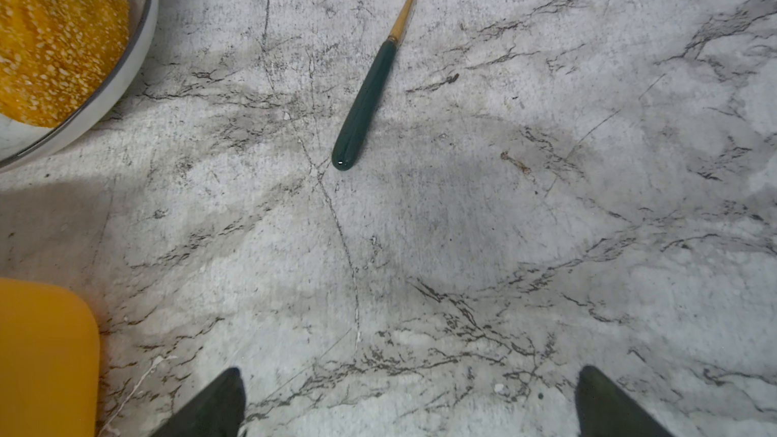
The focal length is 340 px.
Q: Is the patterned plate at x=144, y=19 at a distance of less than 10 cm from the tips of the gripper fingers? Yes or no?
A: No
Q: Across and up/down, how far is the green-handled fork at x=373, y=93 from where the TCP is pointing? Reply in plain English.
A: In the wrist camera view, aligning the jaws with the green-handled fork at x=373, y=93 takes a move of 2.5 cm to the left and 4.6 cm up.
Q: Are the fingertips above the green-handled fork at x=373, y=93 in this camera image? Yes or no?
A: No.
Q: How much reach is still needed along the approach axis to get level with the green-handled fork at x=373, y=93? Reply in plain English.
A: In the gripper's forward direction, the gap from the tips to the green-handled fork at x=373, y=93 measures 15.3 cm.
